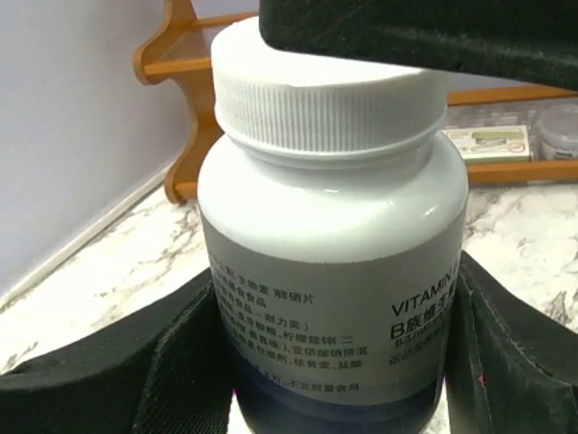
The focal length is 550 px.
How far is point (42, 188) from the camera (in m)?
0.60
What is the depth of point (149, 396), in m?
0.08
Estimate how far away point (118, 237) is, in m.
0.62
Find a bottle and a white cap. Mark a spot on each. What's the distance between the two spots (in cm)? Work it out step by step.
Bottle: at (332, 186), depth ≈ 8.4 cm
White cap: at (289, 104), depth ≈ 7.6 cm
Difference across the image ≈ 1.3 cm
Depth difference = 8.4 - 7.6 = 0.8 cm
Distance = sqrt(difference across the image^2 + depth difference^2) = sqrt(1.3^2 + 0.8^2) = 1.5 cm
